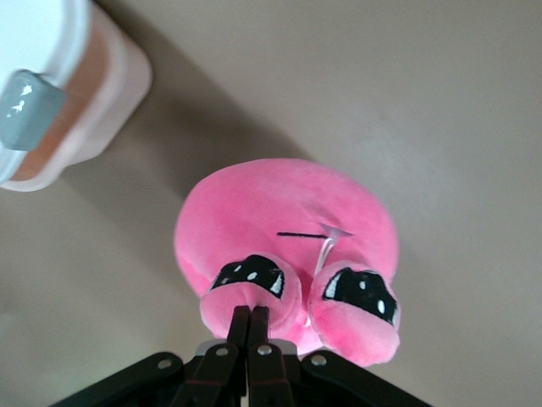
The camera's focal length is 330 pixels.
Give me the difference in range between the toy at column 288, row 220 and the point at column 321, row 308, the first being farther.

4.1 cm

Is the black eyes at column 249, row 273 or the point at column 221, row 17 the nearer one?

the black eyes at column 249, row 273

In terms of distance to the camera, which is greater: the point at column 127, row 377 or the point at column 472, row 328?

the point at column 472, row 328

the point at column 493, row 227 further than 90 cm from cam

no

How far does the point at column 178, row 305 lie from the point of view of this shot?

56.5 cm

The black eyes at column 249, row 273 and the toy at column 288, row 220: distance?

5.2 cm

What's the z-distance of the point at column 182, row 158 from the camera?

50.1 cm

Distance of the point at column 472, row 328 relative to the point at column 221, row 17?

61.1 cm

